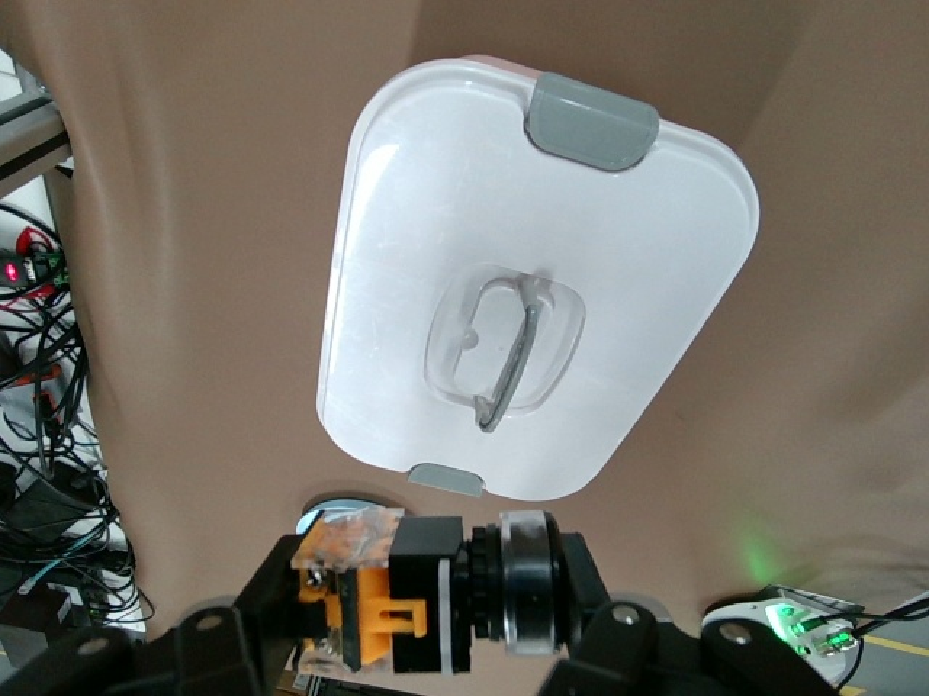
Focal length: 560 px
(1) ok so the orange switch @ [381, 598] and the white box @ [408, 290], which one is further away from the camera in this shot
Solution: The white box is further.
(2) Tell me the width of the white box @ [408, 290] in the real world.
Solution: It's about 23.6 cm across.
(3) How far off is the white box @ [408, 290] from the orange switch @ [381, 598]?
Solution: Somewhere around 24.4 cm.
